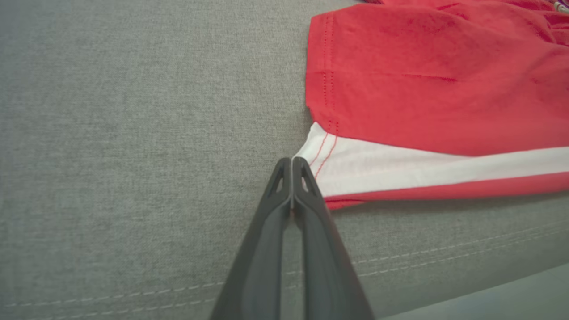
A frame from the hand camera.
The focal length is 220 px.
From where the picture was taken, the spot at pixel (273, 128) is about 12.7 cm away.
Along the camera's viewing axis, the spot at pixel (452, 113) is 14.8 cm out.
The 3D distance between the spot at pixel (227, 16) and the spot at pixel (273, 128) comes to 10.9 cm.
Looking through the camera, the spot at pixel (172, 227) is about 10.2 cm away.
